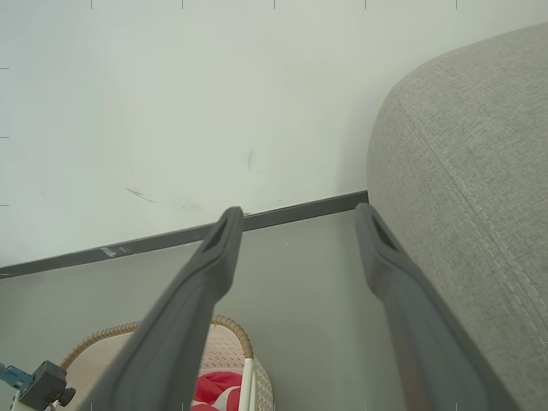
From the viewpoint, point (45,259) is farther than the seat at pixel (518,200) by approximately 64.7 cm.
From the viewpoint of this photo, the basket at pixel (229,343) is 38.0 cm away.
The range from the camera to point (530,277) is 11.9 cm.
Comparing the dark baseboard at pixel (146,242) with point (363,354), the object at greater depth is the dark baseboard at pixel (146,242).
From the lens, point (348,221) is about 58.7 cm away.
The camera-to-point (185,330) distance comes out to 6.8 cm.
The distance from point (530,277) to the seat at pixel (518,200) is 4.0 cm.
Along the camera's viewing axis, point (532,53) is 19.4 cm out.
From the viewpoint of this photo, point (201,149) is 50.9 cm away.
